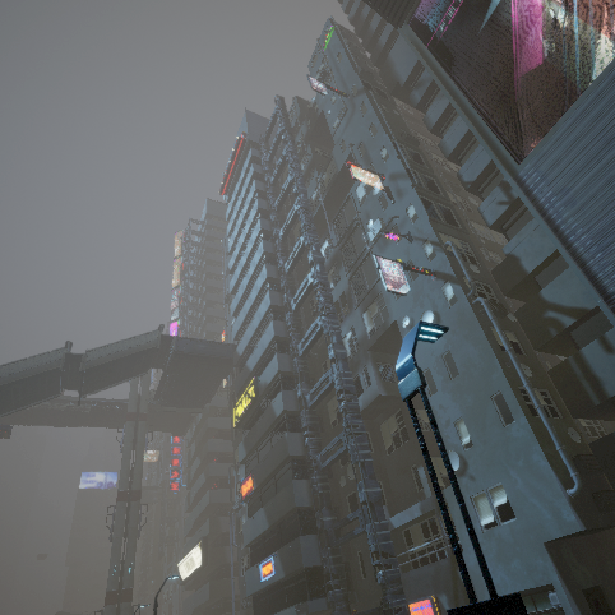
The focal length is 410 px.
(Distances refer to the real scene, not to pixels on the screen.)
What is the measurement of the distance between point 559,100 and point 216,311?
48949 millimetres

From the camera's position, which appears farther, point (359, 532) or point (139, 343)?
point (139, 343)

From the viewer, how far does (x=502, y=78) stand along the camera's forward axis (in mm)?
38054

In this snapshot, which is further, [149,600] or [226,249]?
[149,600]

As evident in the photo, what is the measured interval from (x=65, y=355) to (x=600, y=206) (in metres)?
35.1

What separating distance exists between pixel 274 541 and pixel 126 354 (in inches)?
792

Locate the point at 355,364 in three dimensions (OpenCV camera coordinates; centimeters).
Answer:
(304, 358, 2489)

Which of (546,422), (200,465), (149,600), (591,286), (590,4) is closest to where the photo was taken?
(591,286)

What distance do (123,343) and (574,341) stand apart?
111 feet

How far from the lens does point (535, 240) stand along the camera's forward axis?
54.8 ft

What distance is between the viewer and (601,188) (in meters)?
11.6

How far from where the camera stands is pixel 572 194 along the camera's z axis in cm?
1246

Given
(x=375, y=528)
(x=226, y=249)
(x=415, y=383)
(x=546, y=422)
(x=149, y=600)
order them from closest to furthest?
(x=415, y=383), (x=546, y=422), (x=375, y=528), (x=226, y=249), (x=149, y=600)

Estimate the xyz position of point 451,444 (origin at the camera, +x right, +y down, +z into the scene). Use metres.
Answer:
(6.25, 5.97, 16.76)

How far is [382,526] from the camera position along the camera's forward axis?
57.1 ft

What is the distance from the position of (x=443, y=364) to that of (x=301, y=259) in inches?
797

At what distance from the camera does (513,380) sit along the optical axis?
15.0 m

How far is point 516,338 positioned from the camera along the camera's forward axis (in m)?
17.5

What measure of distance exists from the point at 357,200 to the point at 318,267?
5.33 metres

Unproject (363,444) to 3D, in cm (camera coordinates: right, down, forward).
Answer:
(285, 697, 1996)

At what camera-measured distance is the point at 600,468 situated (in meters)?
13.5

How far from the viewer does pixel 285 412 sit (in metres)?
26.3

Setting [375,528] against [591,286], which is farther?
[375,528]
